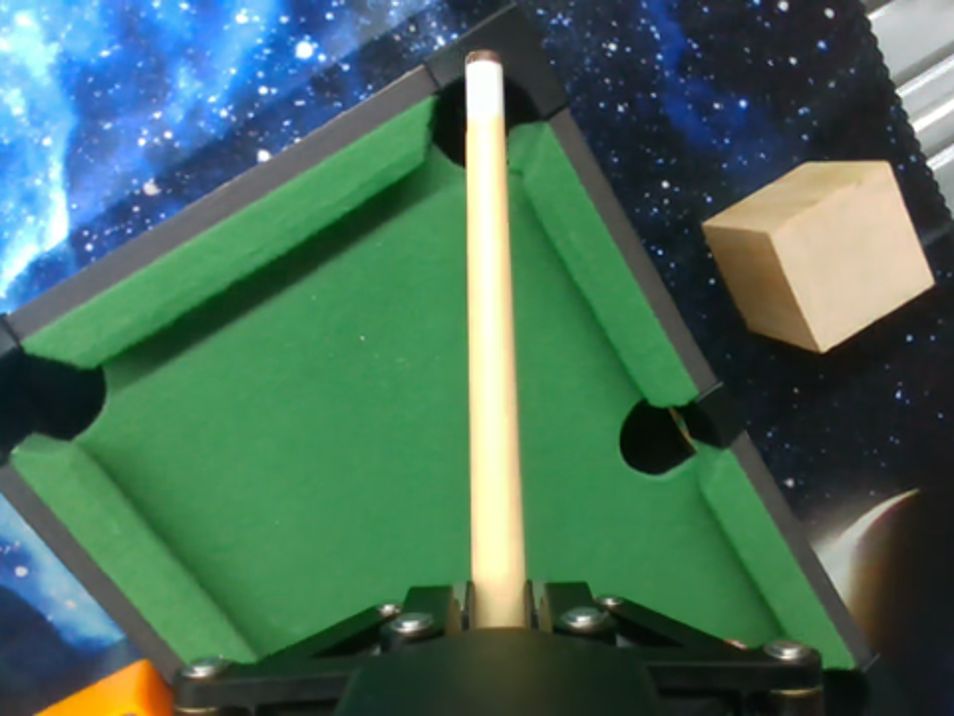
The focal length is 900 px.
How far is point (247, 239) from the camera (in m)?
0.295
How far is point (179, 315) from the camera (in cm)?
29.6
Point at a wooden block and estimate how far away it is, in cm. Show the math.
Position in the image: (815, 241)
Edges: (733, 298), (904, 213)
Span in pixels = √((904 - 733)² + (298 - 213)²) = 191 px
Actual span ≈ 7.9 cm
Depth = focal length · actual span / span in pixels = 900 · 7.9 / 191 = 37.2 cm
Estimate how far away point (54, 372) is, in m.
0.313
